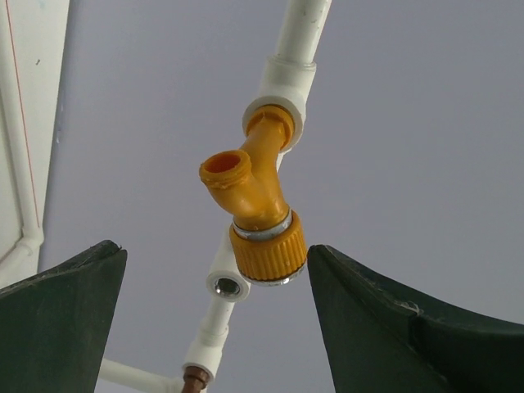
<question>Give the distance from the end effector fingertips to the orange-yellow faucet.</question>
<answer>approximately 3.0 cm</answer>
